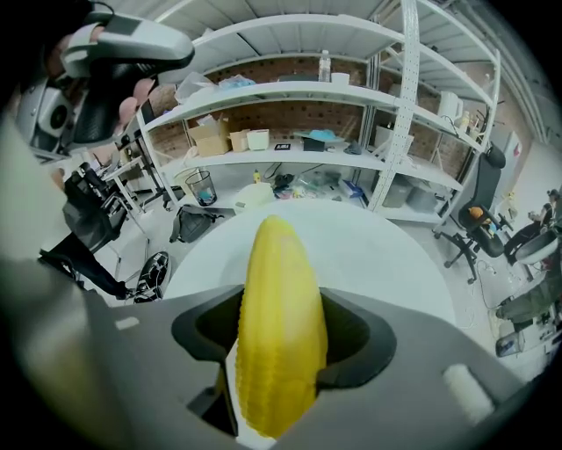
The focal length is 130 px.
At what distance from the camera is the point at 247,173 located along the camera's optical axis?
146.2 cm

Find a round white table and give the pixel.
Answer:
[377,256]

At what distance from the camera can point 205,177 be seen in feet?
3.221

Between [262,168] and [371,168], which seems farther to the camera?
[262,168]

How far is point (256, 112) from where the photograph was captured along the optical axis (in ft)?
3.508

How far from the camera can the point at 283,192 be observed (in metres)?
1.161

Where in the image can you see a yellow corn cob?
(279, 338)

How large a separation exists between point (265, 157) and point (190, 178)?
0.758 m

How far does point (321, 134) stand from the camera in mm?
740

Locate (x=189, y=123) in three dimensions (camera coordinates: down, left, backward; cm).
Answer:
(-116.8, 109.5, -114.3)

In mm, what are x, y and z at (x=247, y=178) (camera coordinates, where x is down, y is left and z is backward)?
(-500, 400, -1432)

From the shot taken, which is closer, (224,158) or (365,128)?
(224,158)

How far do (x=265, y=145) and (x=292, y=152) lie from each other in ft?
0.650

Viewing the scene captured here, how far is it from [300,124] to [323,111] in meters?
0.252

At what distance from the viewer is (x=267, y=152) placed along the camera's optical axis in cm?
81.9

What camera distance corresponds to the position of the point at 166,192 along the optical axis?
1491 mm

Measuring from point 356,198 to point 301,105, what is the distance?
3.286 feet

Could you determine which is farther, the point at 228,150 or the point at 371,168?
the point at 228,150

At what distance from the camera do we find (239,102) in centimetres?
92.7
